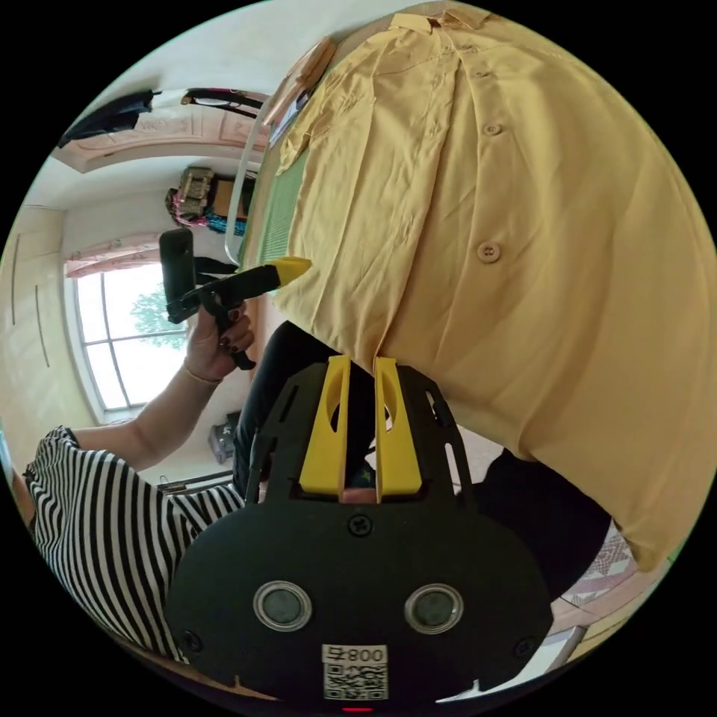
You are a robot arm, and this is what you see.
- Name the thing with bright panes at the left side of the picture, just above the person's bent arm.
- It is a window with a tree visible outside.
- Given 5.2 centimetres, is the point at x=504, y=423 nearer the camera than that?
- no
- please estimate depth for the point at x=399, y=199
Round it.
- The depth of the point at x=399, y=199 is 16 centimetres.
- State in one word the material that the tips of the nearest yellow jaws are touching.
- Fabric
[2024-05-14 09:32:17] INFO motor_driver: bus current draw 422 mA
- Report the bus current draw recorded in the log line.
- The recorded bus current draw is 422 mA.
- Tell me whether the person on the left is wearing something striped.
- Yes, black and white stripes.
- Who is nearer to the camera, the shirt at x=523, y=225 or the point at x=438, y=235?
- Depth-wise, of the shirt at x=523, y=225 and the point at x=438, y=235, the nearer is the shirt at x=523, y=225.
